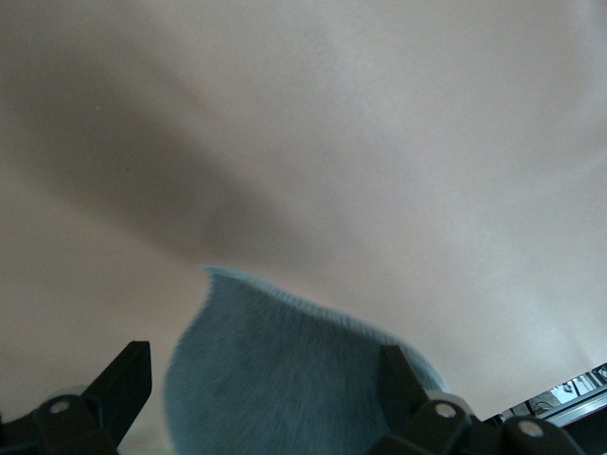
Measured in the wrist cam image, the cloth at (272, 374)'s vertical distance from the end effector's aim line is 0.018 metres down.
